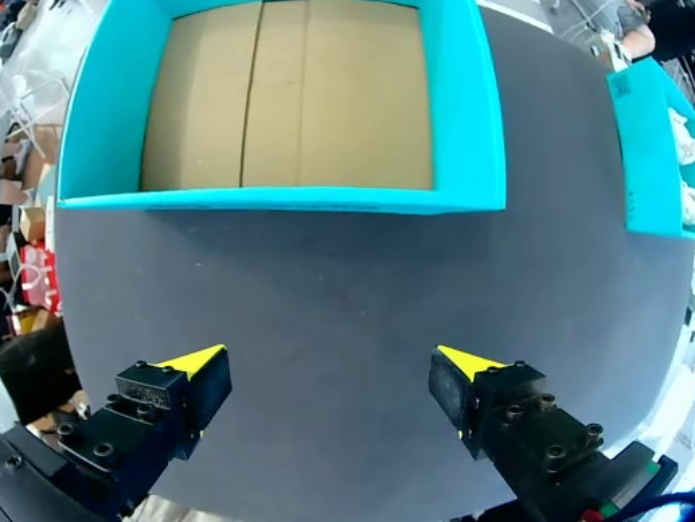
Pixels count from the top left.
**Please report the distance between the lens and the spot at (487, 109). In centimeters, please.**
~16.6 cm

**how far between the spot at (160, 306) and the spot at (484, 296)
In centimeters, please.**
~41.6 cm

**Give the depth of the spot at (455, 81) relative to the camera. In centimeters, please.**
~21.0 cm

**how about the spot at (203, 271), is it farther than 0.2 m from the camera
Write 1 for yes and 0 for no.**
1

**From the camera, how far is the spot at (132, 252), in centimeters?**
~29.9 cm

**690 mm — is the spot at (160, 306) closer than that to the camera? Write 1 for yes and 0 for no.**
1

